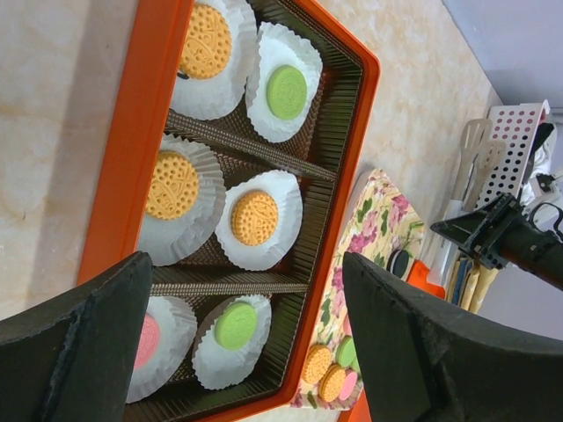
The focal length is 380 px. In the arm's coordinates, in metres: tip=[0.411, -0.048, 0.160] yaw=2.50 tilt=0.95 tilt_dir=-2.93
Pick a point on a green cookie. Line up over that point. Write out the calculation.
Green cookie: at (284, 90)
Going straight down, the gripper lands at: (144, 223)
Error right in the image: about 0.157 m
Error up in the image: about 0.085 m
Image right, in the arm's axes = (cos(yaw), sin(yaw)) = (cos(2.50), sin(2.50)) = (-0.801, 0.598)
Image up, in the arm's axes = (-sin(yaw), cos(yaw)) = (-0.598, -0.801)
Move = error right * image right + error up * image up = 0.157 * (-0.801, 0.598) + 0.085 * (-0.598, -0.801) = (-0.177, 0.026) m
Target = tip + move = (0.411, -0.048) + (-0.177, 0.026) = (0.234, -0.022) m
Length of the move = sqrt((-0.177)^2 + 0.026^2) = 0.179 m
Lined up before moving (within 0.02 m)? 0.179 >= 0.02, so no
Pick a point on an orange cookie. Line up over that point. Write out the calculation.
Orange cookie: at (320, 355)
Going straight down, the gripper lands at: (144, 223)
Error right in the image: about 0.246 m
Error up in the image: about -0.213 m
Image right, in the arm's axes = (cos(yaw), sin(yaw)) = (cos(2.50), sin(2.50)) = (-0.801, 0.598)
Image up, in the arm's axes = (-sin(yaw), cos(yaw)) = (-0.598, -0.801)
Move = error right * image right + error up * image up = 0.246 * (-0.801, 0.598) + (-0.213) * (-0.598, -0.801) = (-0.070, 0.318) m
Target = tip + move = (0.411, -0.048) + (-0.070, 0.318) = (0.341, 0.270) m
Length of the move = sqrt((-0.070)^2 + 0.318^2) = 0.326 m
Lined up before moving (within 0.02 m)? 0.326 >= 0.02, so no
